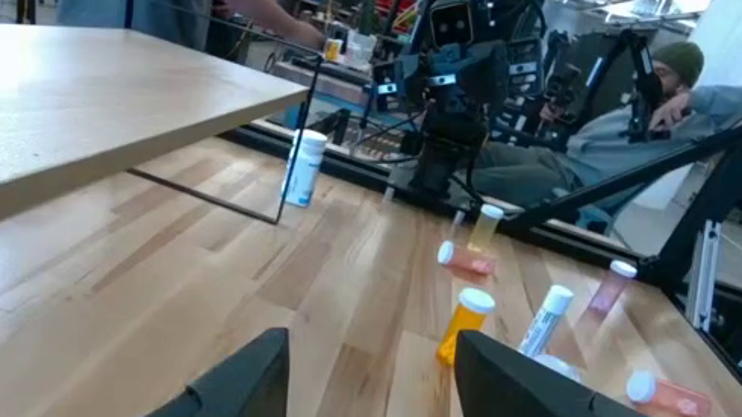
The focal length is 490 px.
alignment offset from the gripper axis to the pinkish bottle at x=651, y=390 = Right 26 centimeters, down 19 centimeters
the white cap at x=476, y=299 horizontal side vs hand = Right
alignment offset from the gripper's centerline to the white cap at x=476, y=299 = Right 10 centimeters, down 9 centimeters
